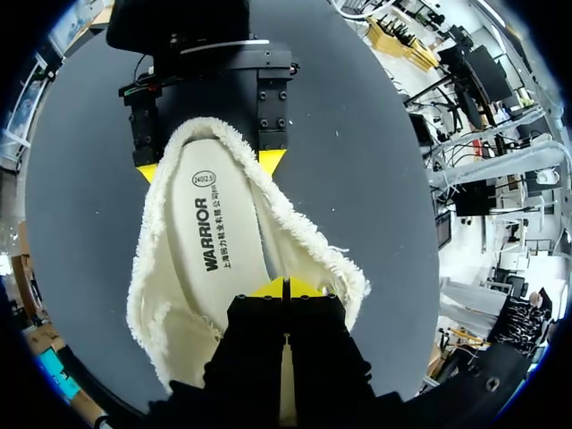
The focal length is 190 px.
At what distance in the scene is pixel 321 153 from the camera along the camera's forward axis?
0.576ft

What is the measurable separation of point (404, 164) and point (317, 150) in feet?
0.405

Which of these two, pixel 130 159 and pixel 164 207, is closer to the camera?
pixel 164 207

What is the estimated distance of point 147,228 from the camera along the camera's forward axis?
8.1 cm

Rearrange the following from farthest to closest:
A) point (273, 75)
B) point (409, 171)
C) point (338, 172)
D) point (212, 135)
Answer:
point (409, 171) > point (338, 172) > point (212, 135) > point (273, 75)

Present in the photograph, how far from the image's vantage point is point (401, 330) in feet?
0.642

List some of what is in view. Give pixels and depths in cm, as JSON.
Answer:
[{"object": "white printed insole", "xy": [214, 240], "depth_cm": 12.2}]

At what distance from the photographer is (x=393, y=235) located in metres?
0.193

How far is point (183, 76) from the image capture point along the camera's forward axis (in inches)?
3.42

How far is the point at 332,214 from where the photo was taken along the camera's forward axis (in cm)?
17.5

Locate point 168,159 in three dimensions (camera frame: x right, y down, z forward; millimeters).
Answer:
(-78, -33, 102)

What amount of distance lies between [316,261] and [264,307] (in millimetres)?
37

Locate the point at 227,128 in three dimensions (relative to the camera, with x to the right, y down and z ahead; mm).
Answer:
(-40, -54, 113)

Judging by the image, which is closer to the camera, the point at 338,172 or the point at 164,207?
the point at 164,207

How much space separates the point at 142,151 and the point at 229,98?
0.320 ft

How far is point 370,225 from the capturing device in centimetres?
18.5

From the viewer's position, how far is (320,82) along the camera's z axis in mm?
182

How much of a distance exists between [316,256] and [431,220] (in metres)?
0.224
